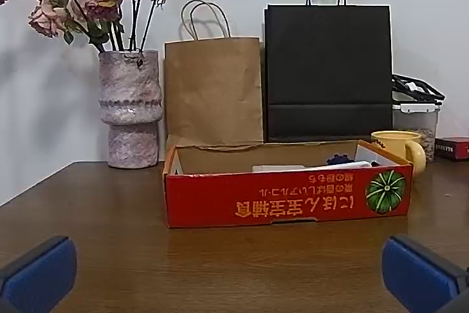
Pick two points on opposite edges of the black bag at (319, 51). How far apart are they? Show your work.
Actual size ≈ 25.7 cm
Endpoints: (264, 52), (391, 50)
Size in the image = √((391 − 264)² + (52 − 50)²) = 127 px
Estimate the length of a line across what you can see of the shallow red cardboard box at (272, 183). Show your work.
Actual size ≈ 32.6 cm
Endpoints: (165, 187), (412, 178)
Size in the image = √((412 − 165)² + (187 − 178)²) = 247 px
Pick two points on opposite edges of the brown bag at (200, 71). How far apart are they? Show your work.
Actual size ≈ 20.8 cm
Endpoints: (164, 73), (260, 70)
Size in the image = √((260 − 164)² + (73 − 70)²) = 96 px
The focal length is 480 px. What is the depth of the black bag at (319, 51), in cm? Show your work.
Depth = focal length × actual size ÷ size in the image = 480 × 25.7 ÷ 127 = 97.1 cm
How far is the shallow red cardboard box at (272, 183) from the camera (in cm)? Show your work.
Depth = focal length × actual size ÷ size in the image = 480 × 32.6 ÷ 247 = 63.4 cm
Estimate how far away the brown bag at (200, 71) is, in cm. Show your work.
Depth = focal length × actual size ÷ size in the image = 480 × 20.8 ÷ 96 = 104.0 cm
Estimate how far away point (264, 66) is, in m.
1.01
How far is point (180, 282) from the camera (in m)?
0.45
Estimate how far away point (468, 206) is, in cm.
63.9
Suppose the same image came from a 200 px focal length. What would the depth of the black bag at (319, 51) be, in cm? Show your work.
Depth = focal length × actual size ÷ size in the image = 200 × 25.7 ÷ 127 = 40.5 cm
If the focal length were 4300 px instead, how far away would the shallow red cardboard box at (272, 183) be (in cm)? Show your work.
Depth = focal length × actual size ÷ size in the image = 4300 × 32.6 ÷ 247 = 567.5 cm
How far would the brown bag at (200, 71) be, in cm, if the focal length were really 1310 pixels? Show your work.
Depth = focal length × actual size ÷ size in the image = 1310 × 20.8 ÷ 96 = 283.8 cm
